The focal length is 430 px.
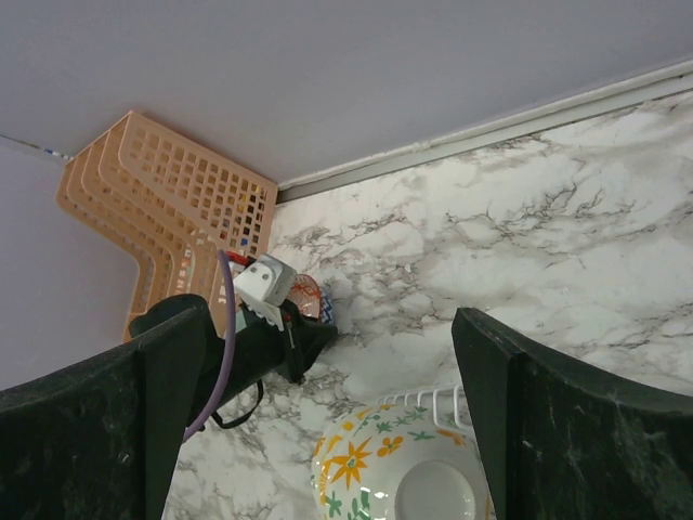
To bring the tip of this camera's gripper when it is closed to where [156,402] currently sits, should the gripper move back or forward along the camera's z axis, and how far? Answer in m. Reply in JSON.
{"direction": "back", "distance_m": 0.040}

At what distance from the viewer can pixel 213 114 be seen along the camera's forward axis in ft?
1.982

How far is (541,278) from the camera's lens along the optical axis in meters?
0.430

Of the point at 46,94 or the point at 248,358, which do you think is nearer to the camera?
the point at 248,358

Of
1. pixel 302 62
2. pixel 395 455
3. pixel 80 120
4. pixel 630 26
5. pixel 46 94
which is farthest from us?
pixel 80 120

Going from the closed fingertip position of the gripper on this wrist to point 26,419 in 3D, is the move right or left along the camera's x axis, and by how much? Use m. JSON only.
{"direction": "left", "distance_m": 0.043}

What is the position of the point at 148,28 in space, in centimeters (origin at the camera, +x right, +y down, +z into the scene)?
(-21.6, -25.2, 45.6)

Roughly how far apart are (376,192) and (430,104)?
0.492 feet

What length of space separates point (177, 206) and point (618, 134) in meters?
0.578

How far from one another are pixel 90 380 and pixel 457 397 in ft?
1.352

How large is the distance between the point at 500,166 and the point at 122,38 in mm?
456

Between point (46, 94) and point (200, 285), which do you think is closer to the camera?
point (46, 94)

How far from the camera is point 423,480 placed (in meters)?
0.257

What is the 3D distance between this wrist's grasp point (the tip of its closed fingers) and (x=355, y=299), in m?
0.444

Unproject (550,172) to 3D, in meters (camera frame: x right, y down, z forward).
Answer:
(0.217, -0.095, 0.454)

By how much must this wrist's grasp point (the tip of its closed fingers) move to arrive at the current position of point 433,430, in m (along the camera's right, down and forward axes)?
(0.064, 0.095, 0.135)

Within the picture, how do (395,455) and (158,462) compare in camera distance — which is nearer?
(158,462)

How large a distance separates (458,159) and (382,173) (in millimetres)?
123

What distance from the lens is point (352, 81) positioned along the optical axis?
1.632 feet

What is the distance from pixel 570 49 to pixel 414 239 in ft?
0.861

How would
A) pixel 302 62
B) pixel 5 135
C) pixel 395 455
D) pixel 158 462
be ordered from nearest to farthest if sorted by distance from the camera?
pixel 158 462
pixel 395 455
pixel 302 62
pixel 5 135

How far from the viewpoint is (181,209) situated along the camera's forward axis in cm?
65.1

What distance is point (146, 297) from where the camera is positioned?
2.874 feet

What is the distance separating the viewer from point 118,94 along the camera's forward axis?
0.584 m

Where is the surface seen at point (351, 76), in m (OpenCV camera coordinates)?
(0.003, -0.214, 0.490)

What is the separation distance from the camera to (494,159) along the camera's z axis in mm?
504

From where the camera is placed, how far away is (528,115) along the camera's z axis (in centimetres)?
48.7
